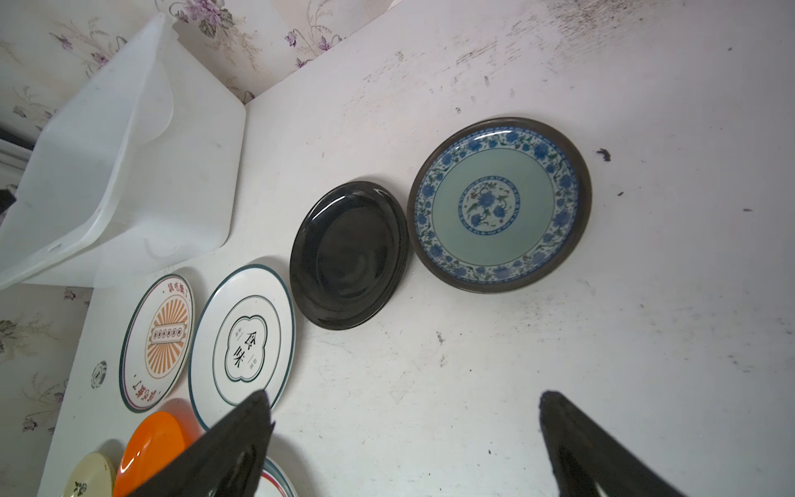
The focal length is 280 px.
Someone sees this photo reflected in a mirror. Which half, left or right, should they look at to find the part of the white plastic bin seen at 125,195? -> Right.
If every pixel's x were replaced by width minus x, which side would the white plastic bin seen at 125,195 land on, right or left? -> Right.
